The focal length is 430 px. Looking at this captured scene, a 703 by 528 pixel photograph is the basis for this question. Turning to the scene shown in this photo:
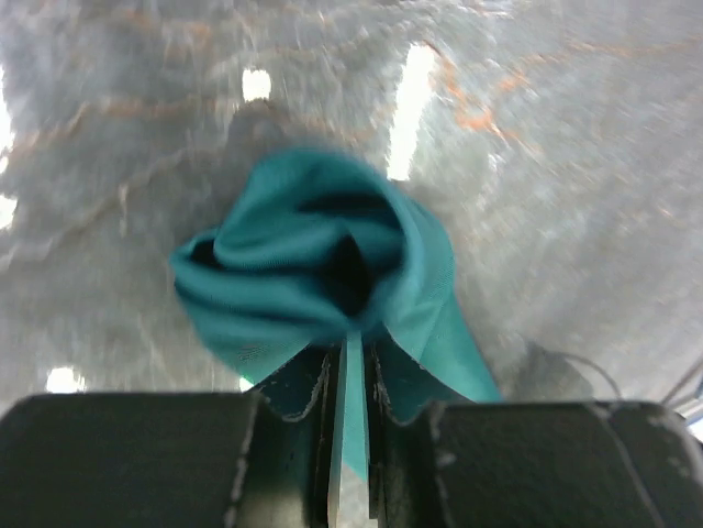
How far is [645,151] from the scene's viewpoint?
20.9 cm

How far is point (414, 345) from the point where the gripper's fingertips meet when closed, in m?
0.043

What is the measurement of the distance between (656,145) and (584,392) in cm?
20.6

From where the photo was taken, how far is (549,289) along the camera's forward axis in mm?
233

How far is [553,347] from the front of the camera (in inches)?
10.65

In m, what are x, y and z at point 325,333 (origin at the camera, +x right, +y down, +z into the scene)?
(-0.009, 0.019, 0.121)

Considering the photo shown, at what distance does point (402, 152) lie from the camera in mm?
143

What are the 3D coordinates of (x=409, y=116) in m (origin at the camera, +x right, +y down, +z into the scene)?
(0.016, -0.048, 0.137)

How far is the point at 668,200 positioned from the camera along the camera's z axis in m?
0.245

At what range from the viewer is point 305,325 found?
0.137 m

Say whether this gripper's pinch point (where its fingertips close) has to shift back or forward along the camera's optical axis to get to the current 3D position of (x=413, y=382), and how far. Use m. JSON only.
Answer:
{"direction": "back", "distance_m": 0.063}

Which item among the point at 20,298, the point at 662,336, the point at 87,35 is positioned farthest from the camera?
the point at 662,336

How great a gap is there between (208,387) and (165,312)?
38 millimetres

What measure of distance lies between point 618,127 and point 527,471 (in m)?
0.206

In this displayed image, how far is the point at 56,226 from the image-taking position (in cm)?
10.6

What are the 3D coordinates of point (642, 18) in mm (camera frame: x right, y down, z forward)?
(109, -95, 163)

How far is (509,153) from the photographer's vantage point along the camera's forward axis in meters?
0.166

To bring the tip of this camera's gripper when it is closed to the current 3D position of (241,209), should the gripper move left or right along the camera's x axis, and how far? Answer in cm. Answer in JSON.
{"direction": "left", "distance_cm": 3.2}

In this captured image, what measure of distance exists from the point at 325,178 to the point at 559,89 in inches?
3.93

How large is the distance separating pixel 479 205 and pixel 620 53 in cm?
8.0

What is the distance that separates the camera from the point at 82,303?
4.68 inches

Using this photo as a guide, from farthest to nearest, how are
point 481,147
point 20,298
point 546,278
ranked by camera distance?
point 546,278 → point 481,147 → point 20,298

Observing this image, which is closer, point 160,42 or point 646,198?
point 160,42

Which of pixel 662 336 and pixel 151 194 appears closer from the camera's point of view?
pixel 151 194

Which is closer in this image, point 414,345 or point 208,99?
point 208,99

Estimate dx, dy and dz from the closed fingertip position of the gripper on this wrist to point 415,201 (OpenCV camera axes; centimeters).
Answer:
(2.3, -4.2, 0.7)

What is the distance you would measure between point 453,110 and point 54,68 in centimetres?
11.1
